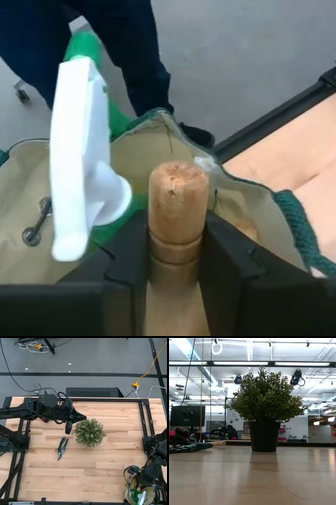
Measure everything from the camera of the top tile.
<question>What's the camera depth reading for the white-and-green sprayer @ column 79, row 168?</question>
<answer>about 0.111 m</answer>
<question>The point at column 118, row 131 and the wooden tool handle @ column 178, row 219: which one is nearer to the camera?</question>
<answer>the wooden tool handle @ column 178, row 219</answer>
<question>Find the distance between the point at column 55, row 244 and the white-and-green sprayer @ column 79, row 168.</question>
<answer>about 0.029 m</answer>
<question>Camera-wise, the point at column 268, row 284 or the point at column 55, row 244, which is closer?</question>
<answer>the point at column 268, row 284</answer>
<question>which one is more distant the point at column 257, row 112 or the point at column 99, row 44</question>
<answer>the point at column 257, row 112</answer>
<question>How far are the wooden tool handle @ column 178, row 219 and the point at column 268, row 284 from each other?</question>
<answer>about 0.029 m</answer>
